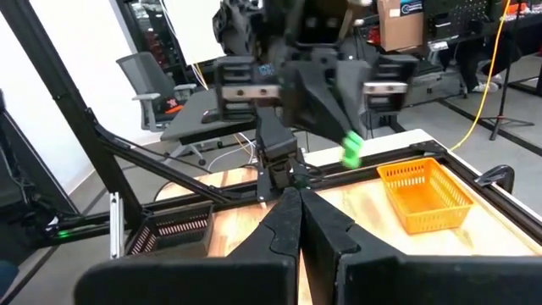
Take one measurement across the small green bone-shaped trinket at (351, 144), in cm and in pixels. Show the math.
True size ≈ 2.4 cm
Edge pixels: (349, 168), (353, 131)
Size in pixels = √((353 - 349)² + (168 - 131)²) = 37 px
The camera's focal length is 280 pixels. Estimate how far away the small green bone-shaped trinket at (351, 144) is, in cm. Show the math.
Depth = focal length · true size / size in pixels = 280 · 2.4 / 37 = 18.2 cm
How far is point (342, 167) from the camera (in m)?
0.668
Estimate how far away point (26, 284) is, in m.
1.752
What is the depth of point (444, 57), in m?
2.297
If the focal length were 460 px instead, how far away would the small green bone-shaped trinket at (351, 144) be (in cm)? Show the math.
Depth = focal length · true size / size in pixels = 460 · 2.4 / 37 = 29.8 cm
